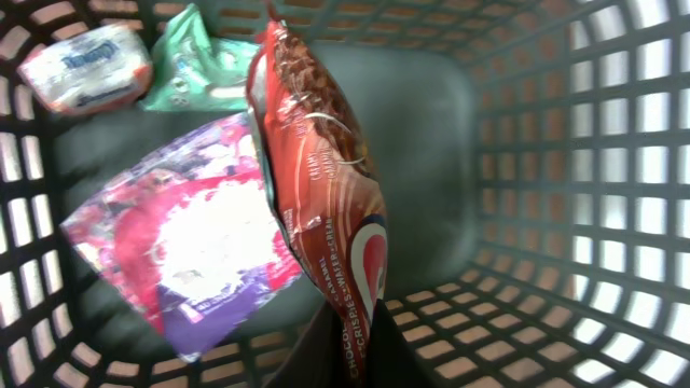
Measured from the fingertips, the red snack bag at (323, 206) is 3.8 cm away.
